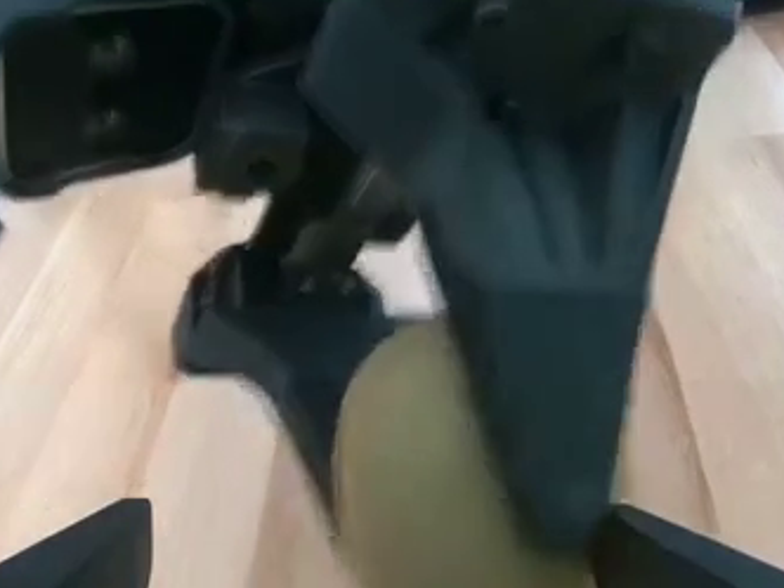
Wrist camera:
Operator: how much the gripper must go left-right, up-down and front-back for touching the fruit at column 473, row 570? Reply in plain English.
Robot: 0.5 in to the right, 0.2 in down and 0.1 in back, gripper frame.
